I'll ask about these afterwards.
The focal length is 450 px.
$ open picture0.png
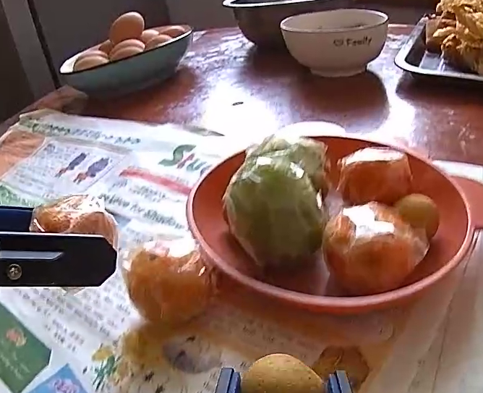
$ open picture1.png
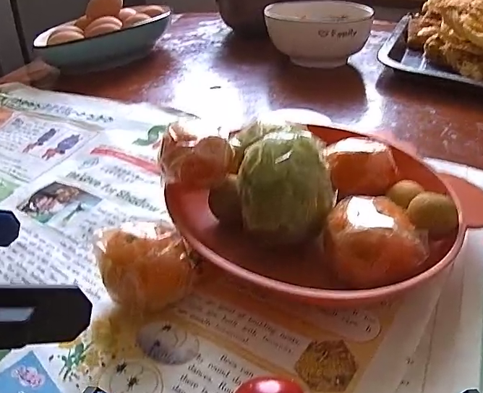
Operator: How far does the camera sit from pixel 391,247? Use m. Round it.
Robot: 0.17m
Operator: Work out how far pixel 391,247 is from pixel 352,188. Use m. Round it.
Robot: 0.05m
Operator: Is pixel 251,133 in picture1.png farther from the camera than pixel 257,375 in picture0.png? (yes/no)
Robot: yes
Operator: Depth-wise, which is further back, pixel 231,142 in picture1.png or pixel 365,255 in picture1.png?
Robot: pixel 231,142 in picture1.png
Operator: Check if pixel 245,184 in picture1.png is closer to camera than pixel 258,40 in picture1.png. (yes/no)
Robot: yes
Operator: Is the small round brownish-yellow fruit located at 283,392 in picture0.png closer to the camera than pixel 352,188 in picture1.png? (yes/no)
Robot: yes
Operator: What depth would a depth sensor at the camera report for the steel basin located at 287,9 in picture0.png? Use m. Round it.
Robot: 0.51m
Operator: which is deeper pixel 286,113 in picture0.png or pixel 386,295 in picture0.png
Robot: pixel 286,113 in picture0.png
